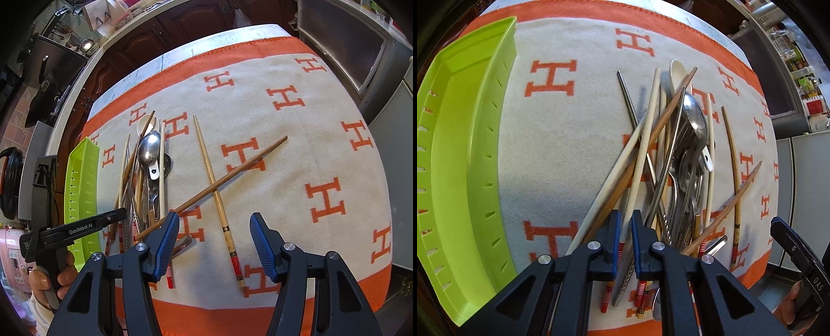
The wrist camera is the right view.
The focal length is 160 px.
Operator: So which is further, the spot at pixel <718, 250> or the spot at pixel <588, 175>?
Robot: the spot at pixel <718, 250>
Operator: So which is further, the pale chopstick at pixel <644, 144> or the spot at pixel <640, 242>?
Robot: the pale chopstick at pixel <644, 144>
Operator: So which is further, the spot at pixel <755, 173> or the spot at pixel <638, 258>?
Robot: the spot at pixel <755, 173>
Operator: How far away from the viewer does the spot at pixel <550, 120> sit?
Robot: roughly 0.116 m
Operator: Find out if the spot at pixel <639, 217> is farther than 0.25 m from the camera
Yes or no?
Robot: no
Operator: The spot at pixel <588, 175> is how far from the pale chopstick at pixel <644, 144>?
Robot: roughly 0.050 m
